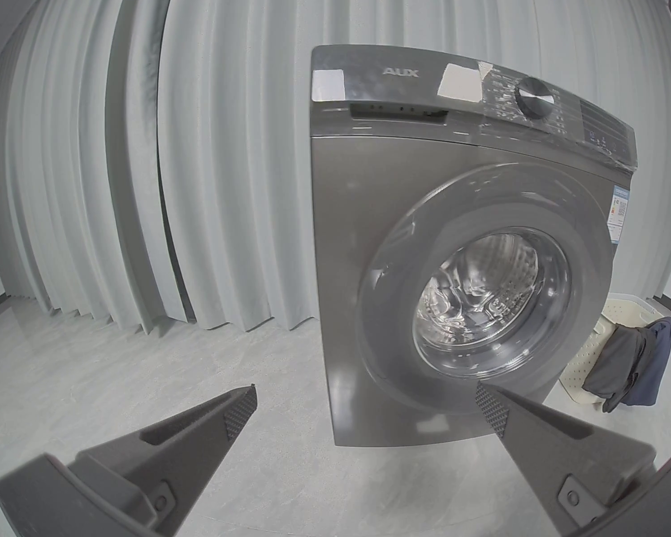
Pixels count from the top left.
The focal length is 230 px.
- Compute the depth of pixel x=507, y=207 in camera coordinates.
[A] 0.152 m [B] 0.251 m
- B
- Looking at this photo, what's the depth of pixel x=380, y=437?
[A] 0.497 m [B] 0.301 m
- A
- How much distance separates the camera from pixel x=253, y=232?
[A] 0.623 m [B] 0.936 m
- B
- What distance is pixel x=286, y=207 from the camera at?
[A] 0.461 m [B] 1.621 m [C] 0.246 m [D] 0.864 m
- D
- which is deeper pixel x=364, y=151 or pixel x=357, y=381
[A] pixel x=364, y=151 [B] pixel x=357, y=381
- B
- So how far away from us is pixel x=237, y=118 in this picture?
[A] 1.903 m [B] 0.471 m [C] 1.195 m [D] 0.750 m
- D
